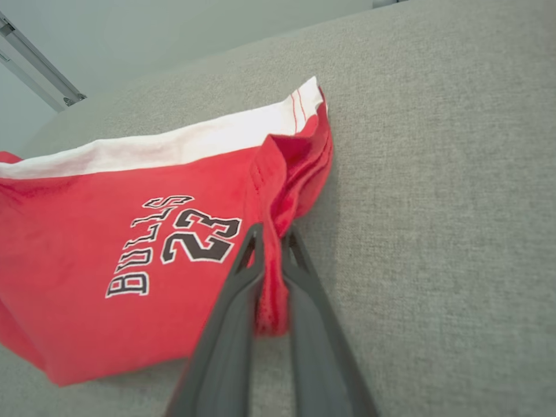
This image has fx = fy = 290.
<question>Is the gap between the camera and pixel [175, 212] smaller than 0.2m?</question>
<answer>Yes.</answer>
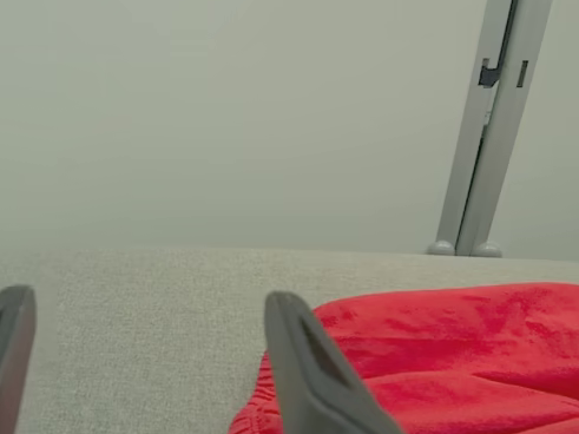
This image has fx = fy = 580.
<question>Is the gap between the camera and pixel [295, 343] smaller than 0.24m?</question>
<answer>Yes.</answer>
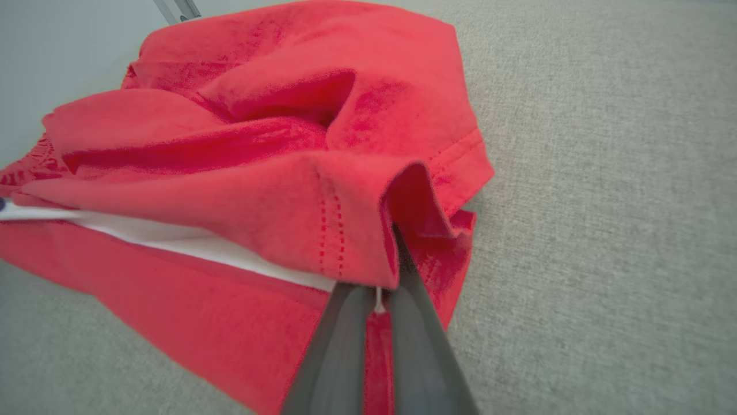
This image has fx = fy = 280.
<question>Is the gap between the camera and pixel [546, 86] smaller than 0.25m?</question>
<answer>Yes.</answer>
